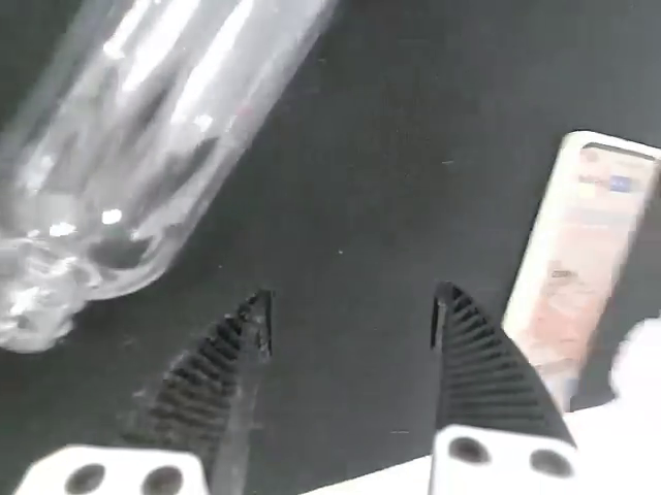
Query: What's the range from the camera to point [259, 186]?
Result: 14.4 centimetres.
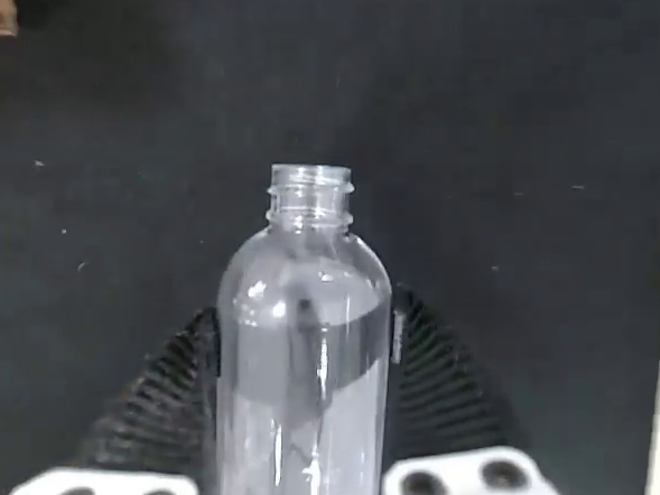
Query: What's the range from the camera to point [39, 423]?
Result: 17.9 centimetres.
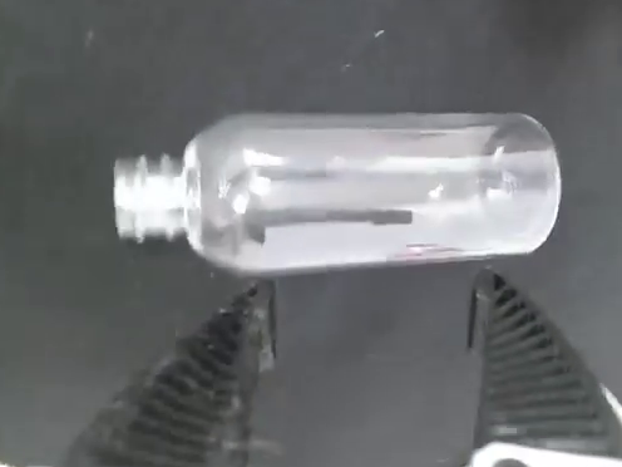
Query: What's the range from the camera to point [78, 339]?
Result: 18.4 centimetres.
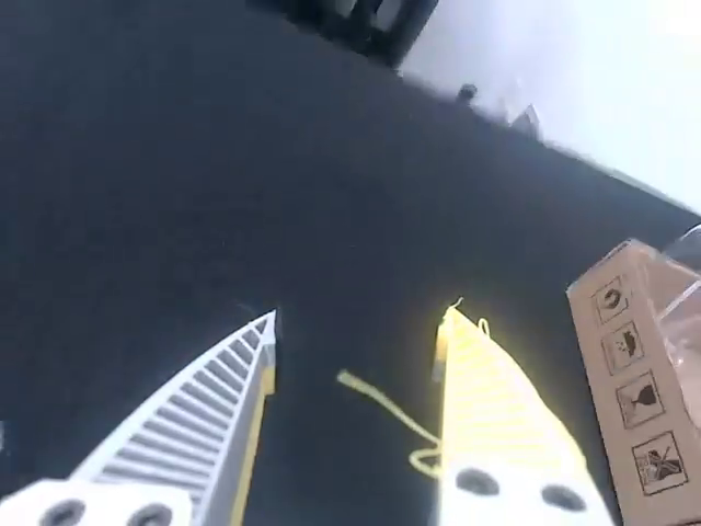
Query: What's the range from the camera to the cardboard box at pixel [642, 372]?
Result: 23.8 centimetres.
